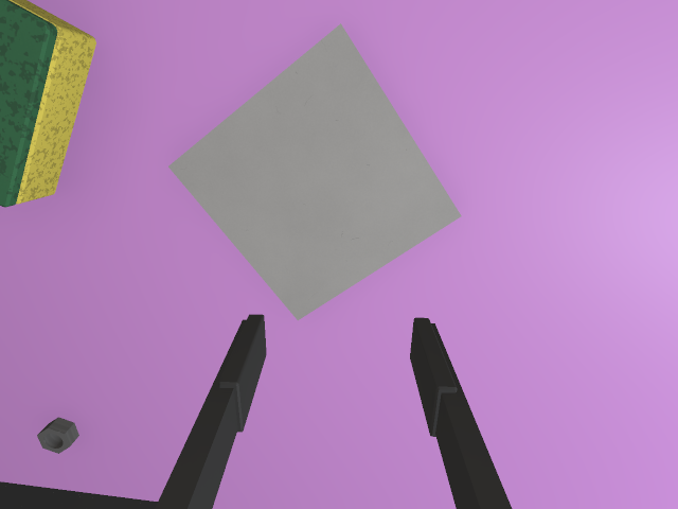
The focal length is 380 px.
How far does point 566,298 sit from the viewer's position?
8.74 inches

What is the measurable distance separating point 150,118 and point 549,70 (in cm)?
19.6

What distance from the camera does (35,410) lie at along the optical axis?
0.859 feet

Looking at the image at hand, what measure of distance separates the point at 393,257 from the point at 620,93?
5.27 inches

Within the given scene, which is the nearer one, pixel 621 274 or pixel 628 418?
pixel 621 274

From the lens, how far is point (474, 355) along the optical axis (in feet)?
0.777

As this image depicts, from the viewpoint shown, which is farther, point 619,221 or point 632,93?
point 619,221

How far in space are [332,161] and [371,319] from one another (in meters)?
0.096

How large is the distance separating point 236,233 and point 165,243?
0.147ft

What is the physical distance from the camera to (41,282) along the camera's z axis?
0.749 ft

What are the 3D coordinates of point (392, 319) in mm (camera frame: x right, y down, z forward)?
(32, 39, 230)

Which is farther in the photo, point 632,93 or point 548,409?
point 548,409

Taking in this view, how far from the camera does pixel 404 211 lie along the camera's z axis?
20.0 cm

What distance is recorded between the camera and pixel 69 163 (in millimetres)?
204

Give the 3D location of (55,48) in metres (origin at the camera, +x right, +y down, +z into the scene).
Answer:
(-0.119, -0.087, 0.162)

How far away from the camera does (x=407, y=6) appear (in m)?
0.175

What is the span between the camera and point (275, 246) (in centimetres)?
20.8
